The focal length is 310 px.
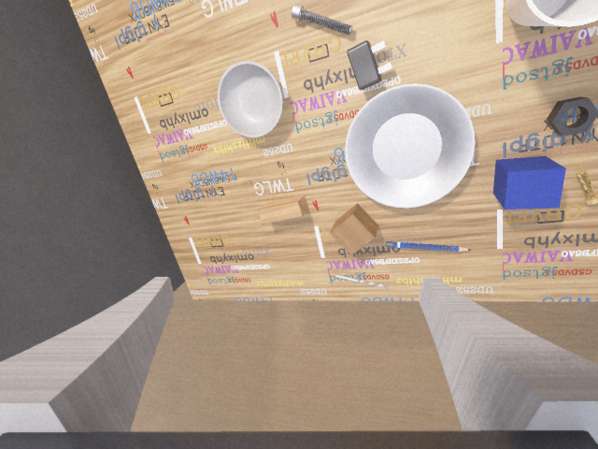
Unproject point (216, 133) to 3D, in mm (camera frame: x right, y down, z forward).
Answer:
(-118, -130, 449)

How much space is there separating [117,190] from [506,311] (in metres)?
1.419

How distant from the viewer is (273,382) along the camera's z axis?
1.906 meters

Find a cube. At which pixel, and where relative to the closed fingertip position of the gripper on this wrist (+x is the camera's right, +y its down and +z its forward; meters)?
[354,229], offset (0.071, -0.017, 0.279)

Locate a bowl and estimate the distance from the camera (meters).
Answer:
(249, 98), 0.409 meters

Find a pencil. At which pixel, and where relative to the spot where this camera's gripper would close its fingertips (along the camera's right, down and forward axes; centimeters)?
(425, 246), offset (16.8, 0.5, 29.6)

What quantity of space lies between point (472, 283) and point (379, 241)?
0.439 feet

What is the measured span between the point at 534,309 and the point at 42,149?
5.160ft

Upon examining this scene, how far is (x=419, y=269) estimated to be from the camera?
43.9cm

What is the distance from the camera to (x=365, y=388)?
1.688m

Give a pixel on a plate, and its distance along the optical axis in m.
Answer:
(409, 146), 0.373 m

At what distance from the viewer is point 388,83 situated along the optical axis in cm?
35.7

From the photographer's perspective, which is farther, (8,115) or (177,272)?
(177,272)

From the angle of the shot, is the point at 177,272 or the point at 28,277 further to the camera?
the point at 177,272

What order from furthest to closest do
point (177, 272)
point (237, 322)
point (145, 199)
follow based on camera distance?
1. point (237, 322)
2. point (177, 272)
3. point (145, 199)

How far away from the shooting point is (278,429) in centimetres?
209.3

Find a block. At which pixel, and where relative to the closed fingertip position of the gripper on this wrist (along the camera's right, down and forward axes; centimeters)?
(528, 182), offset (22.6, -6.5, 19.0)

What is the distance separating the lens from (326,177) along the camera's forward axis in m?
0.425

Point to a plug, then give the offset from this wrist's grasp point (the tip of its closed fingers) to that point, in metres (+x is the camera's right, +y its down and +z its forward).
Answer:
(366, 64), offset (0.073, -0.194, 0.215)

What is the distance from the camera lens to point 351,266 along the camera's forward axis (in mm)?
470

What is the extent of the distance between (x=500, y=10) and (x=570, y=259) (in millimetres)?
288

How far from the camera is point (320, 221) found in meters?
0.456

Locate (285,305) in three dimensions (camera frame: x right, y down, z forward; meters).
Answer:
(-0.070, 0.417, 1.621)
